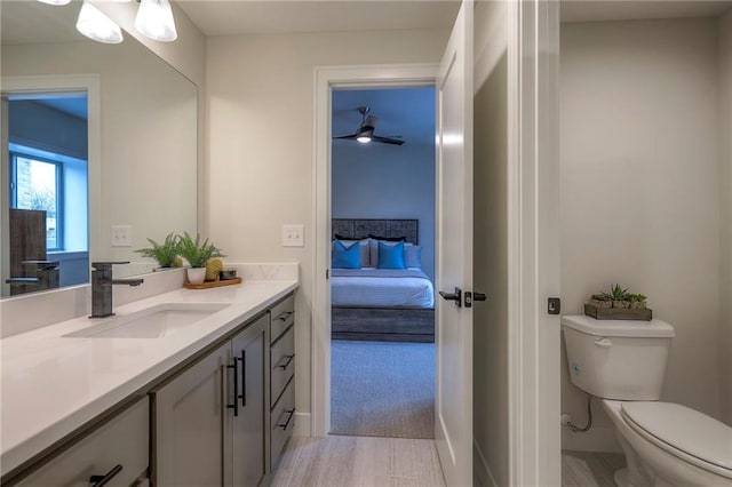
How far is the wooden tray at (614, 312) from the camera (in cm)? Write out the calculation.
Edge pixels: (583, 311), (652, 315)
True span ≈ 34.7 cm
Apparent span = √((652 - 583)² + (315 - 311)²) = 69 px
Focal length ≈ 350 px
Depth = focal length · true span / apparent span = 350 · 34.7 / 69 = 176.0 cm
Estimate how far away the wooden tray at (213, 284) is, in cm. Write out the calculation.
Edge pixels: (183, 286), (242, 281)
True span ≈ 31.3 cm
Apparent span = √((242 - 183)² + (286 - 281)²) = 59 px
Depth = focal length · true span / apparent span = 350 · 31.3 / 59 = 185.7 cm
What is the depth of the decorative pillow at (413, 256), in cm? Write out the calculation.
Edge pixels: (411, 243), (411, 268)
True span ≈ 38.1 cm
Apparent span = 268 - 243 = 25 px
Depth = focal length · true span / apparent span = 350 · 38.1 / 25 = 533.4 cm
